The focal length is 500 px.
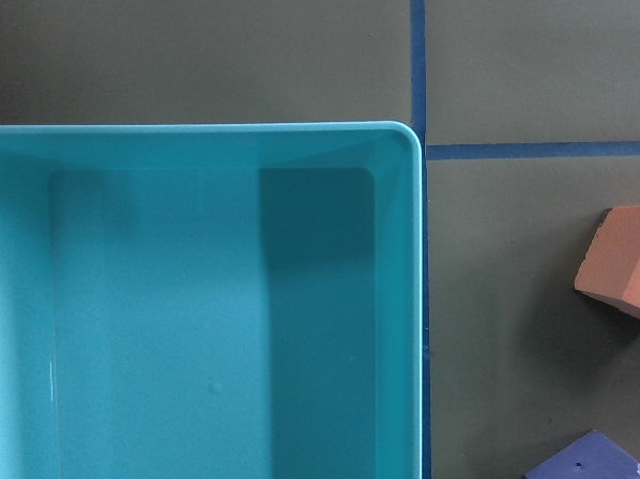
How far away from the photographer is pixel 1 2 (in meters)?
0.33

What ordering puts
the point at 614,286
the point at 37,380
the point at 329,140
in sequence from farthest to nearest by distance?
the point at 37,380 > the point at 614,286 > the point at 329,140

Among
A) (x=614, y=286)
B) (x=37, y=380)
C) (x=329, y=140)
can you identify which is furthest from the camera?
(x=37, y=380)

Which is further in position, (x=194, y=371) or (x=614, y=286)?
(x=194, y=371)

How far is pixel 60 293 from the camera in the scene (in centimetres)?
33.9

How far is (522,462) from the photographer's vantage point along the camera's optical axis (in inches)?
13.71

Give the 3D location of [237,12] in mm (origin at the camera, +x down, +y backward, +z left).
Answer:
(-152, -334, 55)

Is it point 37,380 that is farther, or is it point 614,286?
point 37,380

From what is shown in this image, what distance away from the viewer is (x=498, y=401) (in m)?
0.35

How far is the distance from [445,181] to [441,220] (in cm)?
2.7

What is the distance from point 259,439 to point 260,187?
17.4cm

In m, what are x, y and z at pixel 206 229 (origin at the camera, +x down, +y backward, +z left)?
(-0.007, -0.338, 0.077)

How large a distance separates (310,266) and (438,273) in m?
0.09

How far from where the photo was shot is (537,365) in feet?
1.13

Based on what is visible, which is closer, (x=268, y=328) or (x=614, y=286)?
(x=614, y=286)

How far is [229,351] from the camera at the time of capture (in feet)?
1.12

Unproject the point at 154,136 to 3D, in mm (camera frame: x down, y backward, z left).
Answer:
(-51, -246, 81)

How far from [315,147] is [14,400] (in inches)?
9.68

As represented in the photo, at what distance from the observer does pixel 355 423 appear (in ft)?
1.13

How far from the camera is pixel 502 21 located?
336 mm

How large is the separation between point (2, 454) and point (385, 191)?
11.25 inches

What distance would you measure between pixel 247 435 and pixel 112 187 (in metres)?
0.19

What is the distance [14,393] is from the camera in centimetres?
31.3
